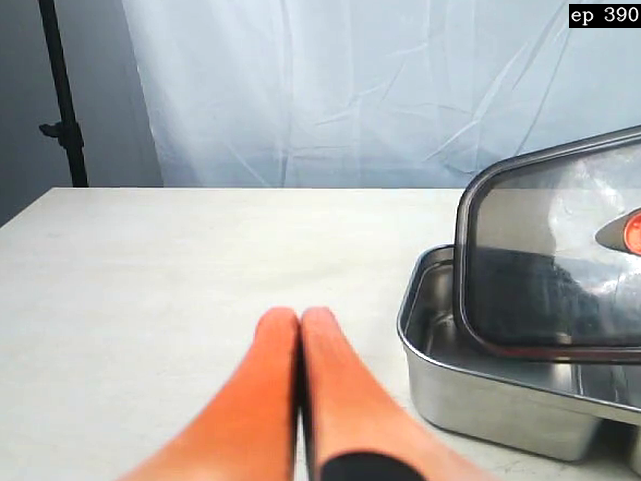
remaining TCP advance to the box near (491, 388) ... 0.163 m
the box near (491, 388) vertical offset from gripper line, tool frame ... Down by 0.142 m
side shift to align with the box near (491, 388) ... Right by 0.117 m
